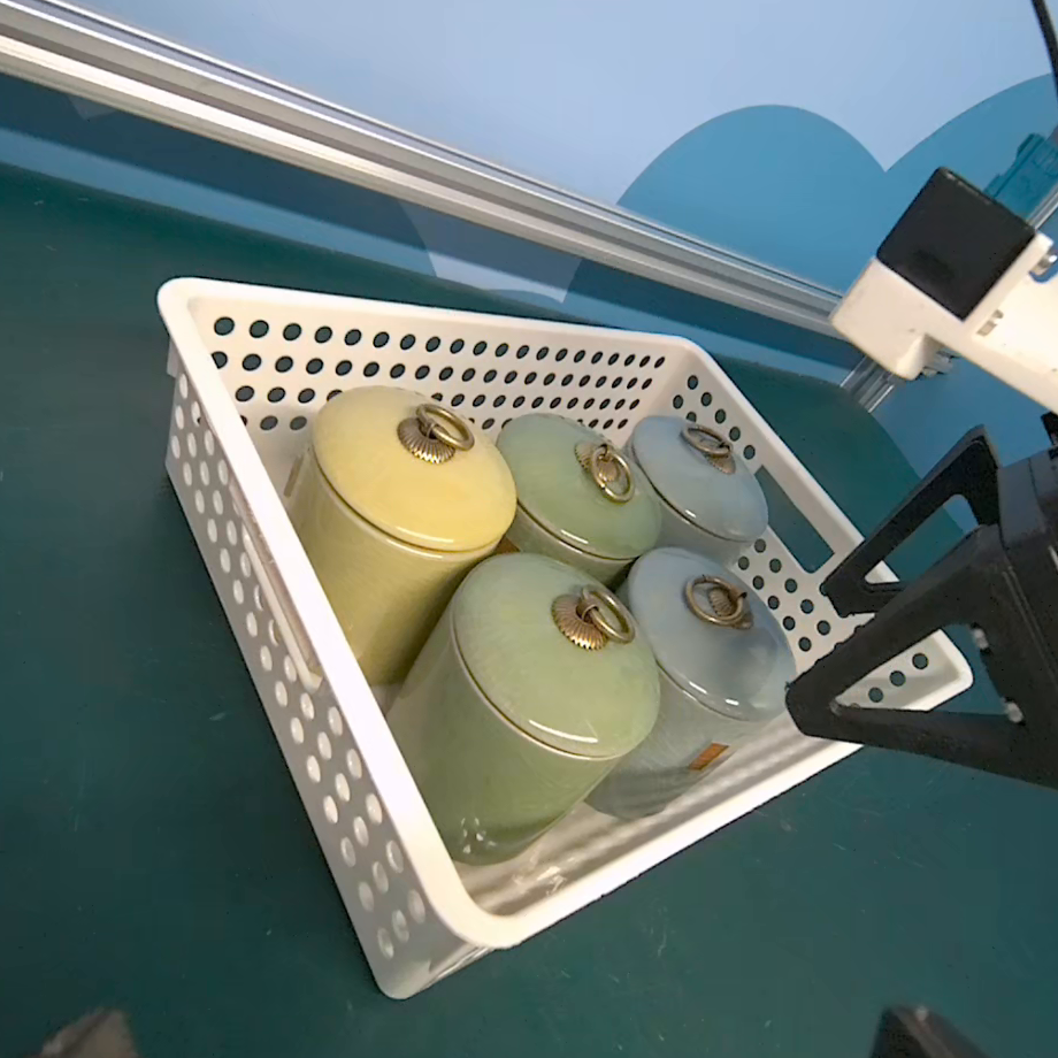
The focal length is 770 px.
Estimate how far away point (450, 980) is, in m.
0.26
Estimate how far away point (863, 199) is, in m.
0.66
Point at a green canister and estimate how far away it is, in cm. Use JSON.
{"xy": [523, 703], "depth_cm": 23.1}
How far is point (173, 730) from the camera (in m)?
0.27
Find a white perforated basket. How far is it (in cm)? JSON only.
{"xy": [270, 347], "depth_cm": 32.2}
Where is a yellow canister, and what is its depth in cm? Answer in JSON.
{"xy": [400, 487], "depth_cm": 25.9}
